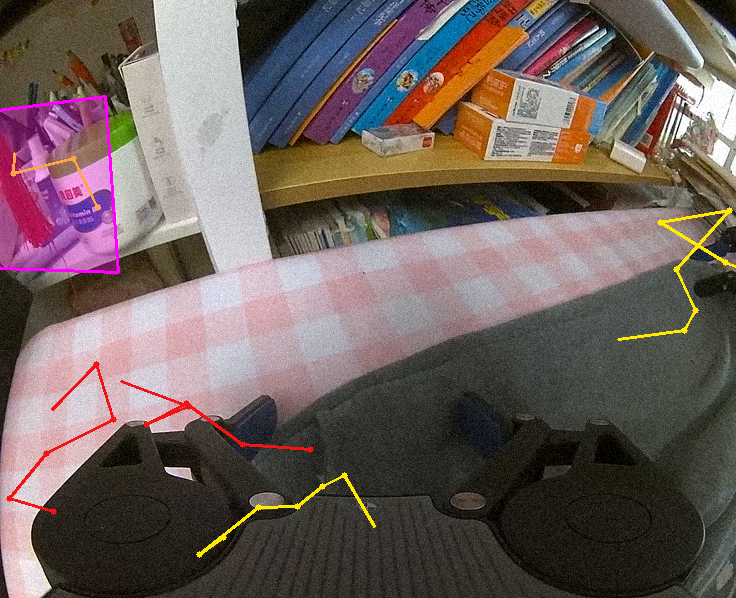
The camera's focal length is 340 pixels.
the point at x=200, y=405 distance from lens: 0.155 m.
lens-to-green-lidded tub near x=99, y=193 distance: 0.182 m.
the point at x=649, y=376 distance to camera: 0.165 m.
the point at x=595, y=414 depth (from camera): 0.149 m.
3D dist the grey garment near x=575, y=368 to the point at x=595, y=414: 0.029 m.
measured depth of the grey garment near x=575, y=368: 0.166 m.
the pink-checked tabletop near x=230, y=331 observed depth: 0.184 m.
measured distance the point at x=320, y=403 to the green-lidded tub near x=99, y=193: 0.221 m.
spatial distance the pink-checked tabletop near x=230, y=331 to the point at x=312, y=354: 0.050 m.
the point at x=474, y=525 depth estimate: 0.052 m.
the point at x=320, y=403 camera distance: 0.140 m.
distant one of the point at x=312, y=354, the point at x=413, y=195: The point at x=413, y=195.
